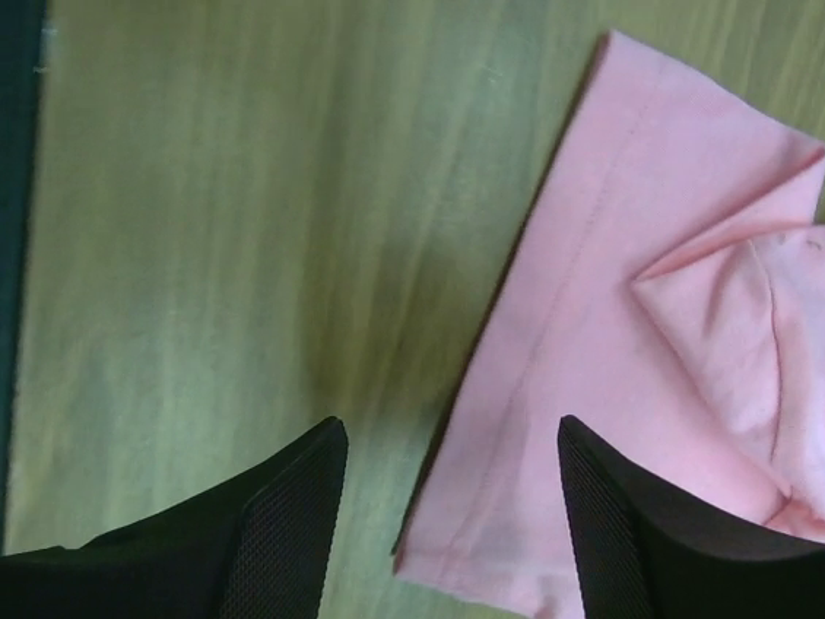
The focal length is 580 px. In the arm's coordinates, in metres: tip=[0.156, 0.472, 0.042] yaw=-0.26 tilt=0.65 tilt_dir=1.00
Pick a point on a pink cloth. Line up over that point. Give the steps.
Pink cloth: at (745, 343)
Where the gripper would land: (437, 404)
Offset right in the picture ≈ 0.097 m
Offset up in the picture ≈ 0.014 m
Picture right, in the arm's axes = (cos(yaw), sin(yaw)) = (cos(-0.26), sin(-0.26)) = (0.966, -0.257)
Picture up, in the arm's axes = (-sin(yaw), cos(yaw)) = (0.257, 0.966)
Move = offset right × picture right + offset up × picture up = 0.097 × (0.966, -0.257) + 0.014 × (0.257, 0.966) = (0.097, -0.011) m
New position = tip + move = (0.156, 0.472) + (0.097, -0.011) = (0.253, 0.461) m
Distance to move = √(0.097² + (-0.011)²) = 0.098 m
Lined up before moving (within 0.02 m)? 0.098 ≥ 0.02, so no
